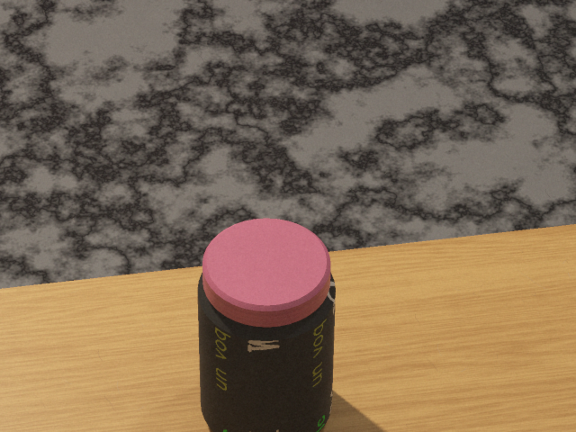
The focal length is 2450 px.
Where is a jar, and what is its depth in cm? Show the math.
Position in the image: (266, 328)
Endpoints: (198, 325), (334, 325)
Span in the image = 334 − 198 = 136 px
Actual span ≈ 6.6 cm
Distance from the camera = focal length × actual span ÷ span in the image = 2450 × 6.6 ÷ 136 = 118.9 cm
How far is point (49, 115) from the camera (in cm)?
230.0
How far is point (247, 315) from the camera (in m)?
1.157
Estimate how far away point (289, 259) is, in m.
1.175
